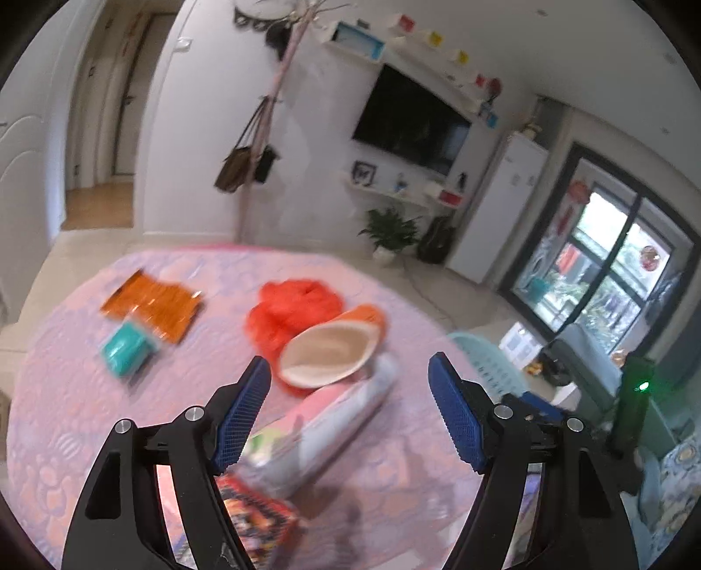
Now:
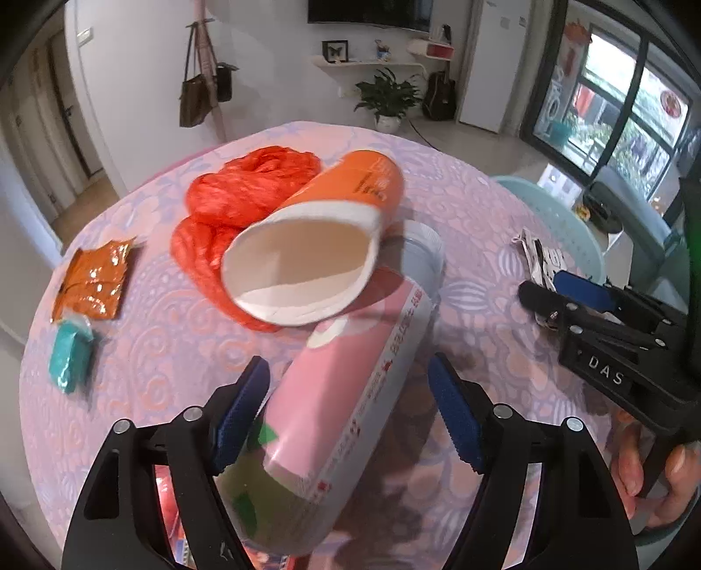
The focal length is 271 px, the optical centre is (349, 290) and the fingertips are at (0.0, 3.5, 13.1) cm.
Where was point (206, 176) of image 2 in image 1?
[275, 285]
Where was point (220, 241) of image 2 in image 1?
[280, 333]
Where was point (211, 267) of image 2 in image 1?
[271, 345]
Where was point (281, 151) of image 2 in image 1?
[323, 286]
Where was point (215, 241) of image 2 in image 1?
[277, 331]
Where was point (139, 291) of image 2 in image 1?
[200, 335]
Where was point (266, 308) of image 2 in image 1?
[298, 376]
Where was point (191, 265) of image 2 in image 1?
[260, 339]
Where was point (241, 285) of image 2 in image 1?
[289, 362]
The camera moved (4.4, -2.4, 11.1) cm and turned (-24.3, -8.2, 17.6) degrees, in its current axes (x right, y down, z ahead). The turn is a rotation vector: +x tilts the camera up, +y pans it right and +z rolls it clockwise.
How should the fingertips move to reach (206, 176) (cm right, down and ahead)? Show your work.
Same point in image 1: (275, 285)
Lens distortion: too large to triangulate
Estimated depth ≈ 15.3 cm
Right of the camera ≈ -9.8 cm
Down from the camera ≈ -7.7 cm
Offset = (right, down, depth) - fingertips = (-9.8, -7.7, 15.3) - (0.0, 3.5, 13.1) = (-9.8, -11.2, 2.2) cm
Between the fingers? no
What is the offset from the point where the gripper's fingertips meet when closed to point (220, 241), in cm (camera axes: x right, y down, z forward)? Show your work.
Same point in image 1: (280, 333)
Lens distortion: too large to triangulate
Estimated depth ≈ 14.4 cm
Right of the camera ≈ -7.6 cm
Down from the camera ≈ -2.9 cm
Offset = (right, down, depth) - fingertips = (-7.6, -2.9, 14.4) - (0.0, 3.5, 13.1) = (-7.6, -6.4, 1.3) cm
Between the fingers? no
